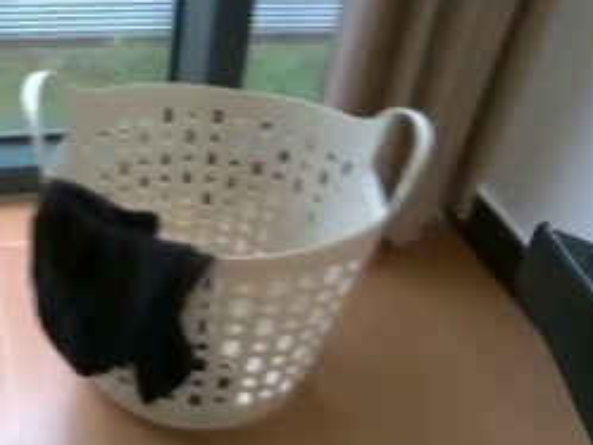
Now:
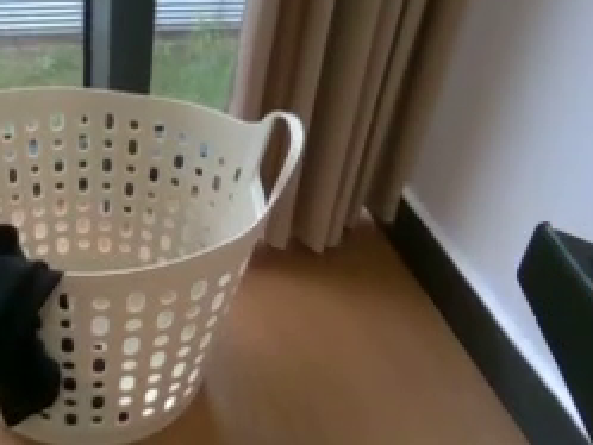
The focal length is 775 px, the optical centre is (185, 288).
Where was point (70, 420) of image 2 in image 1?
[193, 400]
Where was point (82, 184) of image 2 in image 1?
[186, 177]
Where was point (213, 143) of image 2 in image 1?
[321, 139]
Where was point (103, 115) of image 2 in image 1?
[213, 111]
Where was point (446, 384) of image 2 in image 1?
[537, 378]
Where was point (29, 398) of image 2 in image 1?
[168, 377]
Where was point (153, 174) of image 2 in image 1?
[256, 169]
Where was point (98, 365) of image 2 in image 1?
[231, 346]
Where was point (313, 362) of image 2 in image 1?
[407, 354]
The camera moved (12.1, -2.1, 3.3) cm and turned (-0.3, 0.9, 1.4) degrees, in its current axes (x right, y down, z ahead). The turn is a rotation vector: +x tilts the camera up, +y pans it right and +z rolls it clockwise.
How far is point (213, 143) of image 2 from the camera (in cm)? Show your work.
Match in image 1: (321, 139)
Lens distortion: small
Corrected for the turn = (321, 139) rotated by (0.3, -0.9, -1.4) degrees = (305, 132)
Shift in x = 305 − 213 = 92 px
Pixels from centre = 305 − 185 = 120 px
Depth = (focal length × move right − pixels from centre × move ahead) / shift = (775 × 12.1 − 120 × 3.3) / 92 = (9377.5 − 396) / 92 = 8981.5 / 92 = 97.6 cm
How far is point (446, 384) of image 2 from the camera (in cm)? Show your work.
Match in image 1: (537, 378)
Lens distortion: small
Corrected for the turn = (537, 378) rotated by (0.3, -0.9, -1.4) degrees = (524, 365)
Shift in x = 524 − 446 = 78 px
Pixels from centre = 524 − 185 = 339 px
Depth = (focal length × move right − pixels from centre × move ahead) / shift = (775 × 12.1 − 339 × 3.3) / 78 = (9377.5 − 1118.7) / 78 = 8258.8 / 78 = 105.9 cm
